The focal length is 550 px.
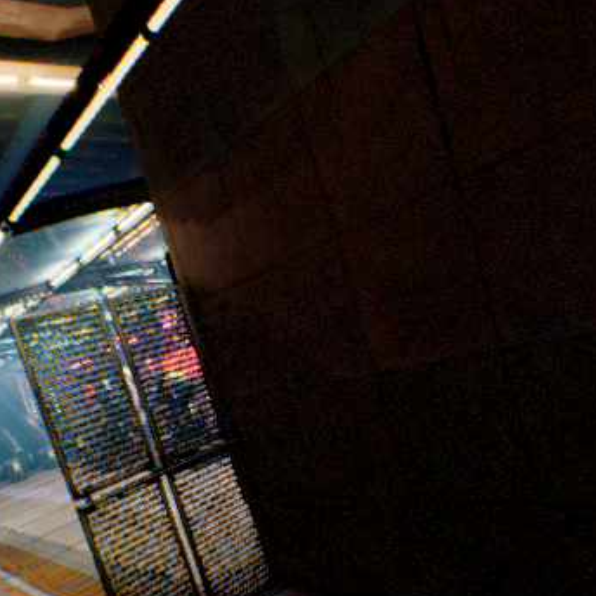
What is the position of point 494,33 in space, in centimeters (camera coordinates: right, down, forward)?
(149, -195, 469)

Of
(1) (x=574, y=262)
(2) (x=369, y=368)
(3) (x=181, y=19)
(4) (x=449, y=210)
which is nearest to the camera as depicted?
(1) (x=574, y=262)

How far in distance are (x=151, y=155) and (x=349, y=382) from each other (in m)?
4.44

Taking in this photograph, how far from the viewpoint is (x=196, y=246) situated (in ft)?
26.2

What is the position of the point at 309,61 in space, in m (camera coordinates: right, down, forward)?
(0.11, -2.27, 6.02)

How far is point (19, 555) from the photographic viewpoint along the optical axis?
14365 mm

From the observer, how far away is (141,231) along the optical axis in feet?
137

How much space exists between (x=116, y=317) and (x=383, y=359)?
12.2ft

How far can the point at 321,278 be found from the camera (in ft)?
21.0

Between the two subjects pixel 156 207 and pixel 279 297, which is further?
pixel 156 207

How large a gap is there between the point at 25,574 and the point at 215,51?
12298 mm

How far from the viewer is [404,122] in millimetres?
5356

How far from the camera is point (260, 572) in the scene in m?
8.64

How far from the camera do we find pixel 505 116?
471 centimetres

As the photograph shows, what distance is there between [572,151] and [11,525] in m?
21.1

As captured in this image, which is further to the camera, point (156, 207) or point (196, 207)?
point (156, 207)

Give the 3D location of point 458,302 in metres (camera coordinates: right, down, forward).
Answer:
(1.48, 0.08, 5.22)

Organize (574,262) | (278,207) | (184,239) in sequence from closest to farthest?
(574,262)
(278,207)
(184,239)

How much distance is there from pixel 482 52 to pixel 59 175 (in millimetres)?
31279

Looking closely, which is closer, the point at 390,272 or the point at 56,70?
the point at 390,272

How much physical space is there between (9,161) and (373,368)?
32316 mm

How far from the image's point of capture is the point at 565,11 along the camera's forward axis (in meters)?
4.33

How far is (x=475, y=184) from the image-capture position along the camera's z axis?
4.95 m
